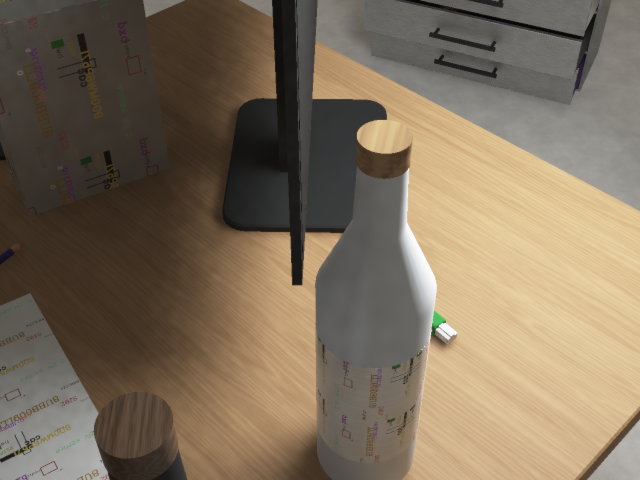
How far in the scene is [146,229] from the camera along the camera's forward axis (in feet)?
2.771

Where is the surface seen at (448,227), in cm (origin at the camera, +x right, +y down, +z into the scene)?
(12.7, -1.2, 84.5)

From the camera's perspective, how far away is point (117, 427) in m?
0.324

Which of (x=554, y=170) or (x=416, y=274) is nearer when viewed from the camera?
(x=416, y=274)

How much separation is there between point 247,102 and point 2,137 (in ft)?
0.931

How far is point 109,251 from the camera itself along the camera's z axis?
0.822 metres

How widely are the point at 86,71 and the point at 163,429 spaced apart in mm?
544

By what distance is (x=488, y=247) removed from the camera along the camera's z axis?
2.706ft

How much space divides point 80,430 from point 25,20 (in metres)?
0.350

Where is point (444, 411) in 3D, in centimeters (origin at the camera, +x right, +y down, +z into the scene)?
(10.1, 13.8, 68.8)

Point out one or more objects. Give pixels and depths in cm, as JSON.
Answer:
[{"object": "bottle", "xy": [373, 321], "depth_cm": 50.6}]

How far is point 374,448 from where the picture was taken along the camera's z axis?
59.5cm

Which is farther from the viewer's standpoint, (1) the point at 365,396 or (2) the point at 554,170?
(2) the point at 554,170

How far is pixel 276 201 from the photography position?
2.819ft

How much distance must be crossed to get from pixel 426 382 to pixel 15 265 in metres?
0.402

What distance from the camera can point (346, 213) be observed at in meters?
0.846

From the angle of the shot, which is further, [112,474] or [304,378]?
[304,378]

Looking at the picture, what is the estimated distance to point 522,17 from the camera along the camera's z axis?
6.185ft
